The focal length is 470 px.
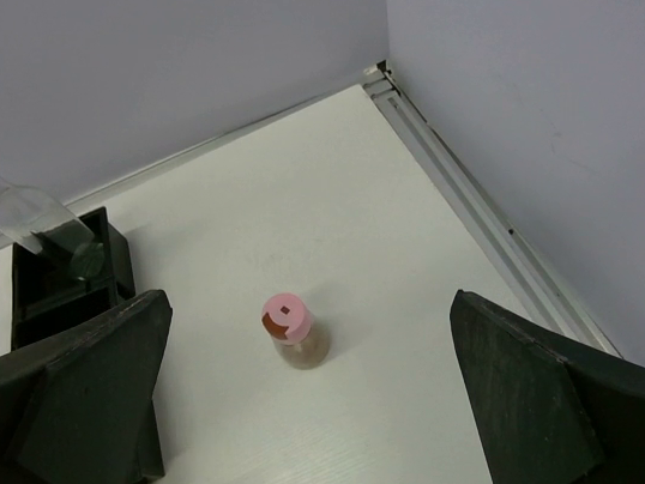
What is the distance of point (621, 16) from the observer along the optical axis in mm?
350

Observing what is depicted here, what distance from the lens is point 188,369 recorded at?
0.586 metres

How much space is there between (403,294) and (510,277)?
13.3 cm

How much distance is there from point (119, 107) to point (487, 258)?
0.553m

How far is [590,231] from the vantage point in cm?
50.4

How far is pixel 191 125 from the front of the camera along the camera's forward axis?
754mm

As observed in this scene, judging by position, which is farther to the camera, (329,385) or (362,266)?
(362,266)

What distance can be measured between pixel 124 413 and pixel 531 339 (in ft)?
0.315

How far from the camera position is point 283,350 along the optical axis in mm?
547

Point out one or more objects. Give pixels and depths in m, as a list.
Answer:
- pink-capped bottle (289, 326): 0.480 m

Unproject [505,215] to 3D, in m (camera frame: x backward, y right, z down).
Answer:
(-0.652, 0.250, -0.037)

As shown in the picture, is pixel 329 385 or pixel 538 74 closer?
pixel 538 74

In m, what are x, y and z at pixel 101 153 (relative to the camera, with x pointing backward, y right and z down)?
(-0.728, -0.349, -0.139)

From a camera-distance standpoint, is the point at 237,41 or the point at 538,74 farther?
the point at 237,41

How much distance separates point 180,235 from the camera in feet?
2.262

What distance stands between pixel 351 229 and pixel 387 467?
29.4 cm

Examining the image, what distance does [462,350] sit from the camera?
0.456ft

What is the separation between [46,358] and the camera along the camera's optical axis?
0.087 metres
